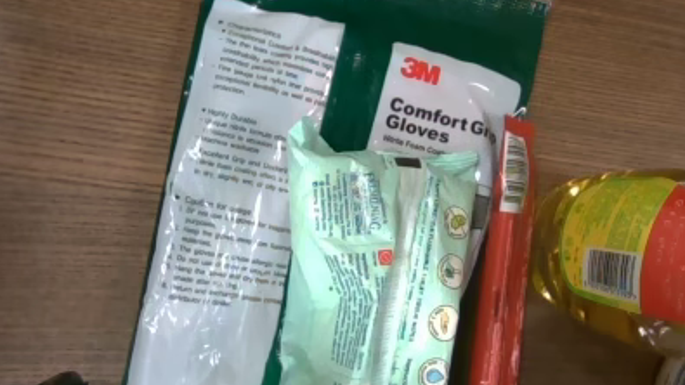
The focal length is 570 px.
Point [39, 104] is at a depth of 21.9 cm.
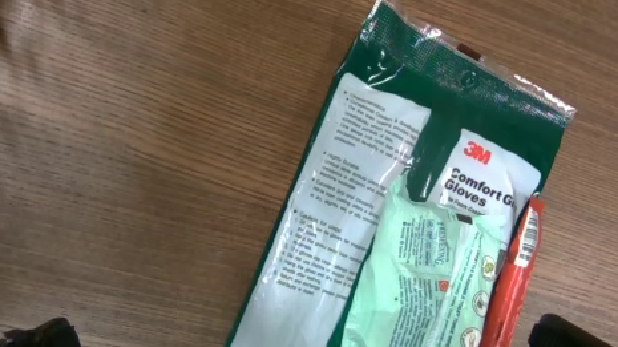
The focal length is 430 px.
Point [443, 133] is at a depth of 23.4 cm.
